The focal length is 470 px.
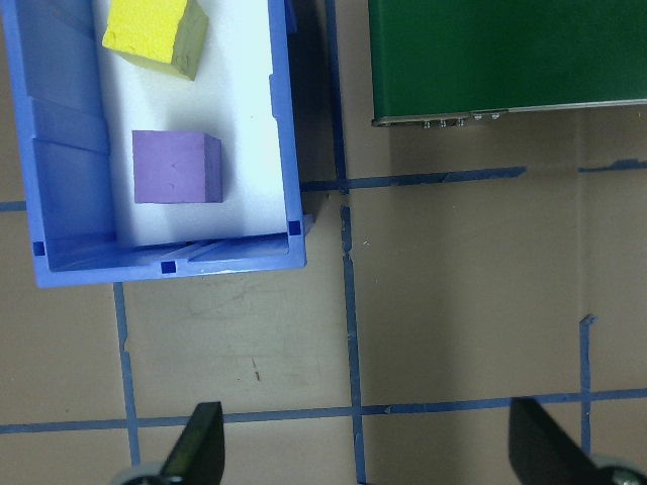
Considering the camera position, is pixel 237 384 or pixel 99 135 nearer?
pixel 99 135

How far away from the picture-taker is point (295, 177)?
33.7cm

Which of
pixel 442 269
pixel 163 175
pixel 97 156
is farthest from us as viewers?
pixel 442 269

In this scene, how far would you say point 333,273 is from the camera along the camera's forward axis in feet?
1.57

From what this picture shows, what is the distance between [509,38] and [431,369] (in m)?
0.32

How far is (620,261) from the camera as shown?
18.42 inches

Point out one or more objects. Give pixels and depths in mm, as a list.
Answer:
- purple block (178, 167): 380 mm

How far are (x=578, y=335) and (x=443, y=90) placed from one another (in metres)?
0.29

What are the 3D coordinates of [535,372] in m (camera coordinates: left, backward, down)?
(-0.214, -0.482, 0.133)

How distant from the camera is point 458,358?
483 millimetres

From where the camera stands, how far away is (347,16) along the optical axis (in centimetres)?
45.2

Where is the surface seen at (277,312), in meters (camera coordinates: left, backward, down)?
(0.052, -0.484, 0.072)

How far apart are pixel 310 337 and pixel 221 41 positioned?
300mm

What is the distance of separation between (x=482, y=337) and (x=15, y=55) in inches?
18.57

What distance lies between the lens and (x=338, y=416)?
19.44 inches

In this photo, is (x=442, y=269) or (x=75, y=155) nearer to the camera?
(x=75, y=155)

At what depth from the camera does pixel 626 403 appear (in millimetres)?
482

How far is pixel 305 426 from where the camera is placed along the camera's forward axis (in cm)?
49.6
